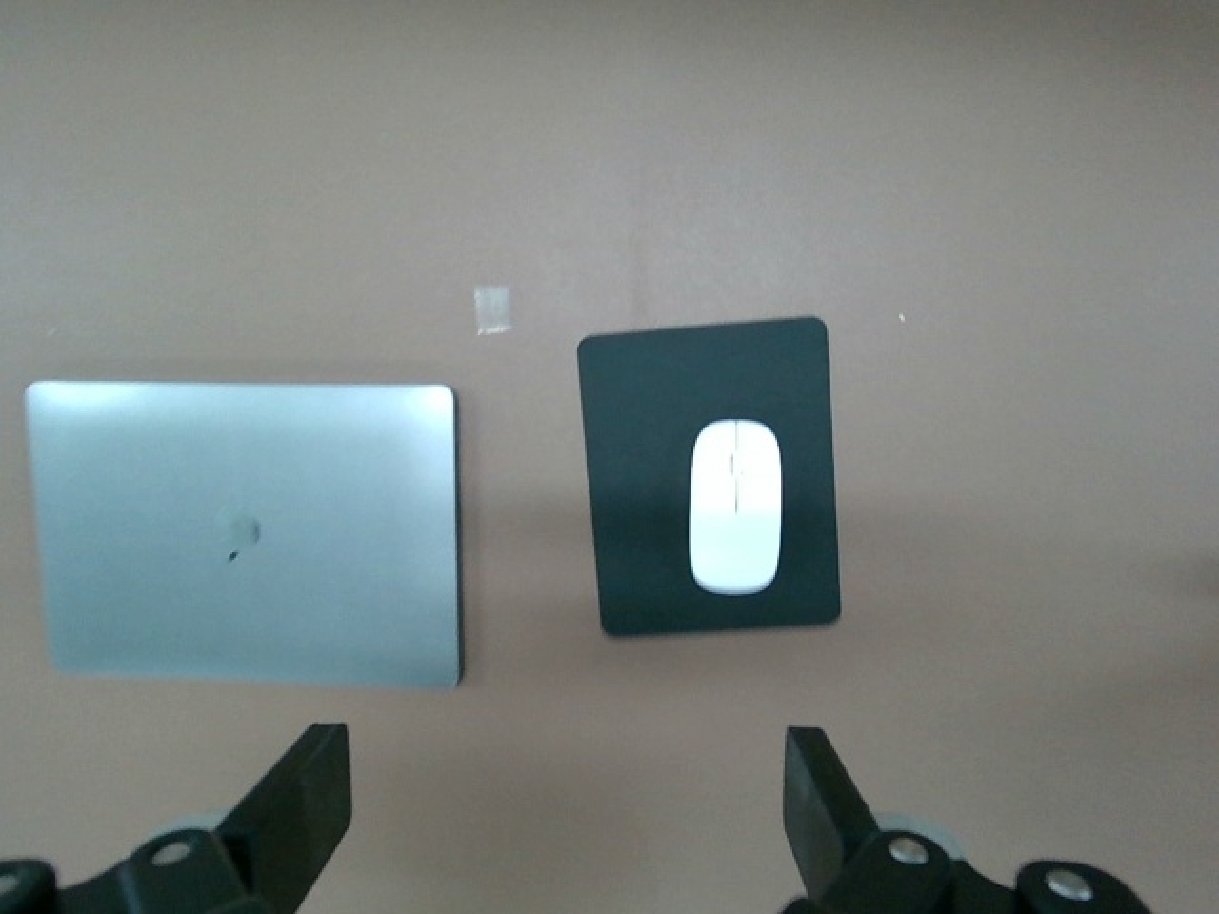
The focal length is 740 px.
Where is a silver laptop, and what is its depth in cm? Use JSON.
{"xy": [239, 532], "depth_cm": 50.8}
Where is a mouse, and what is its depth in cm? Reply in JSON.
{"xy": [734, 461], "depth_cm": 47.5}
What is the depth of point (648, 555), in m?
0.503
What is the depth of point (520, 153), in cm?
47.7
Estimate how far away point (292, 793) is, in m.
0.124
